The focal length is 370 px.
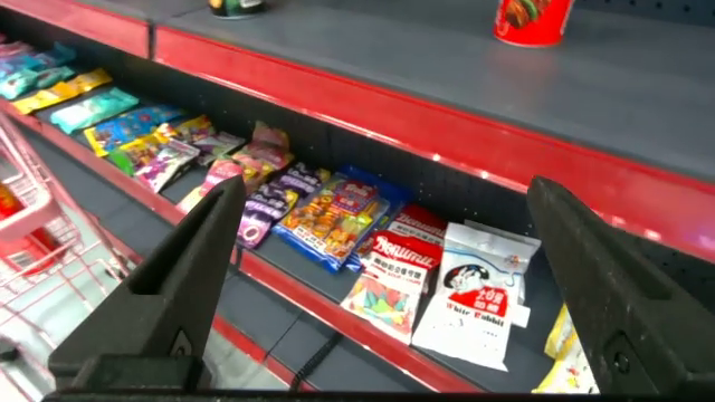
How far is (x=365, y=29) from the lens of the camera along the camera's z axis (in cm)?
41.4

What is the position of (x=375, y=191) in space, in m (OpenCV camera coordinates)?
(0.036, -0.023, 0.766)

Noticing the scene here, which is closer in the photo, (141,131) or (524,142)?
(524,142)

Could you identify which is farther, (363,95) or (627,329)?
(363,95)

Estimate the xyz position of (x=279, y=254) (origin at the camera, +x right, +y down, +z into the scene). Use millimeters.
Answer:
(-149, 97, 698)

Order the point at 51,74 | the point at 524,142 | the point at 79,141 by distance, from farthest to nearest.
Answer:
the point at 51,74 > the point at 79,141 > the point at 524,142

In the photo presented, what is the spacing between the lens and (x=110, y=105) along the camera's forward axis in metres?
1.068

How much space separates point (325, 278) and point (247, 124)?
1.728ft

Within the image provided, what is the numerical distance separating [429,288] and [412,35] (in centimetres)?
39.9

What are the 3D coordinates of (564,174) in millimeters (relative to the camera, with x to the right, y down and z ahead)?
(137, -19, 244)

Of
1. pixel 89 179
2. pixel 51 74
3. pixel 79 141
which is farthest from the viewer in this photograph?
pixel 89 179

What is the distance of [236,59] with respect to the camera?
0.366 meters

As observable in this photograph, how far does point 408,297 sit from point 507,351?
6.59 inches

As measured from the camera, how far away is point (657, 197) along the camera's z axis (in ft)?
0.730

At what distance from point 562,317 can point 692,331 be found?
601 millimetres

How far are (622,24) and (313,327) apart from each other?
91.9 cm

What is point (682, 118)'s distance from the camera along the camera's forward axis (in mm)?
264

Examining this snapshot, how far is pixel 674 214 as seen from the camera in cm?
22.1

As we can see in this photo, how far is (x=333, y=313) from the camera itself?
627 millimetres

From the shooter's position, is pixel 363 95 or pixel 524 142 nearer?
pixel 524 142

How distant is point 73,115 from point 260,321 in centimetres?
78.9

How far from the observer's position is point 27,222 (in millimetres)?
486

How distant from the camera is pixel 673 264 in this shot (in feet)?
1.902
